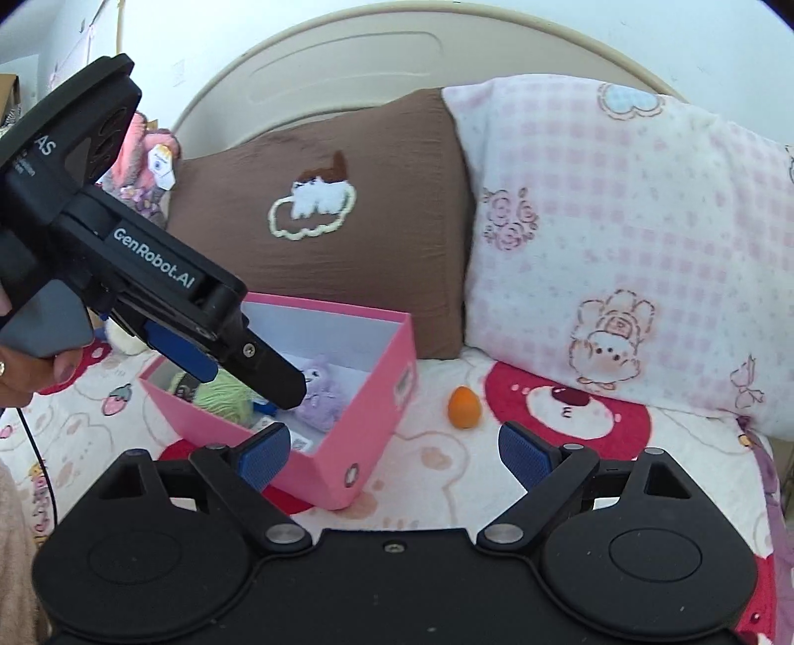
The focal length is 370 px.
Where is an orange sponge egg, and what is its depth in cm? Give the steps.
Location: (464, 407)
Edges: (463, 386), (463, 429)
Span in the image = 429 - 386 = 43 px
Physical span ≈ 5.0 cm
Distance from the camera = focal length * physical span / span in the image = 370 * 5.0 / 43 = 43.0 cm
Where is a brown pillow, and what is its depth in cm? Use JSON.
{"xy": [322, 233], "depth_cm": 47.4}
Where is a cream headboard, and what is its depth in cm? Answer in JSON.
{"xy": [347, 64], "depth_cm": 46.7}
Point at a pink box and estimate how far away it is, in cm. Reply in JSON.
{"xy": [377, 412], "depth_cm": 36.8}
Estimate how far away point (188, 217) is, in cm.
60.4
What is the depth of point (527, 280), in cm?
41.1
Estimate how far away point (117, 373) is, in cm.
56.5
